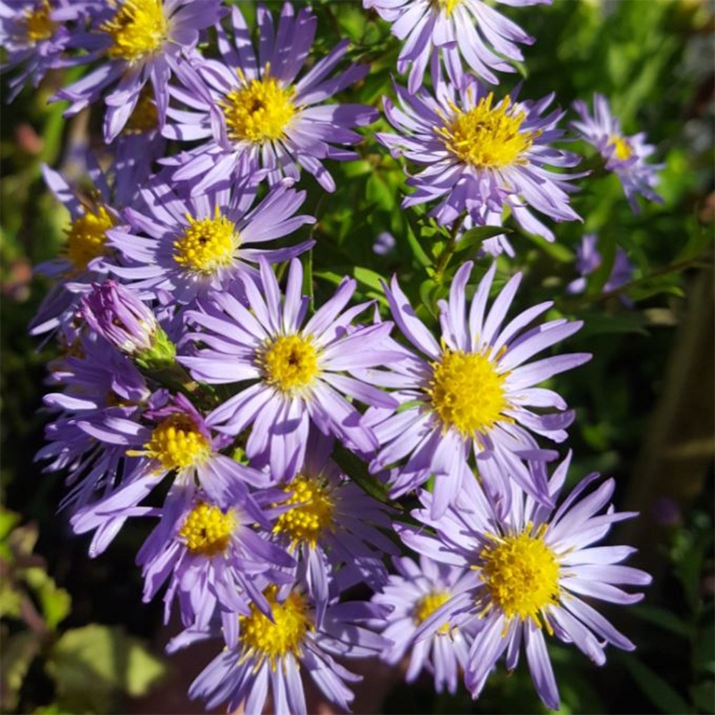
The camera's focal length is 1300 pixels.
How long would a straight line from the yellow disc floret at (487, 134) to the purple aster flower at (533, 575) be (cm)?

5 cm

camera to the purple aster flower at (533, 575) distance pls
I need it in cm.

16 cm

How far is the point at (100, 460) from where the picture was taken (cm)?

16 cm

